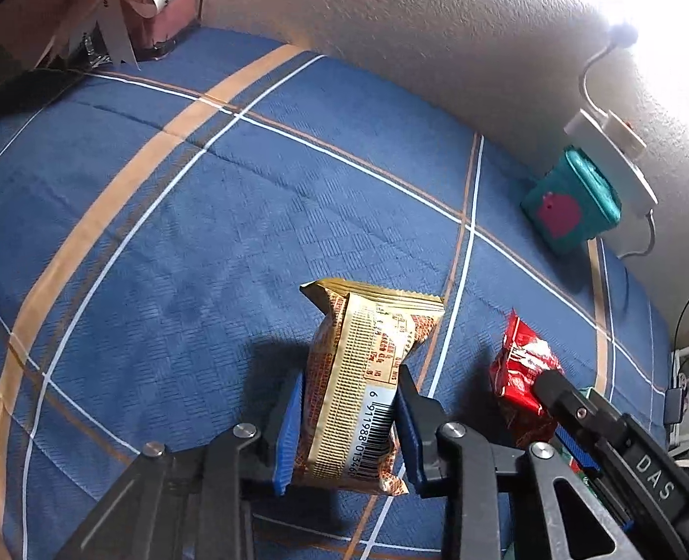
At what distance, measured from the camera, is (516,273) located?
222 mm

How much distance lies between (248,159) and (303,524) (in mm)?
224

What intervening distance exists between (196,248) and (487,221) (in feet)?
0.721

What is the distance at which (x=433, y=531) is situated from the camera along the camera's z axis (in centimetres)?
13.0

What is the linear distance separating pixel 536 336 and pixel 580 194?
0.504 feet

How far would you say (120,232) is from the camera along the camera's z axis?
145 mm

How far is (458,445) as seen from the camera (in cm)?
6.7

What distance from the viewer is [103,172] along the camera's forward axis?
0.153 meters

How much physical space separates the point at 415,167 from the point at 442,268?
91 mm

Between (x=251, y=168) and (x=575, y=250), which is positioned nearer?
(x=251, y=168)

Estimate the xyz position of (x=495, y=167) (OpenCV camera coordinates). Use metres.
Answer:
(0.157, -0.119, 0.275)

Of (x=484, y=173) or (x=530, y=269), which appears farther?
(x=484, y=173)

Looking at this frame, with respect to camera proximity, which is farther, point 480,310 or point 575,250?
point 575,250

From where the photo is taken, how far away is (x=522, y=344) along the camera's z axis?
14.9 cm

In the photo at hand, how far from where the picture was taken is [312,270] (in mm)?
171

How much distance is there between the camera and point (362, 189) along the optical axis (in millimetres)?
205

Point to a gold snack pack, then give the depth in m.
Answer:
(358, 386), 0.102 m

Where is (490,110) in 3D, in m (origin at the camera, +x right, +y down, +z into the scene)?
(0.160, -0.190, 0.270)
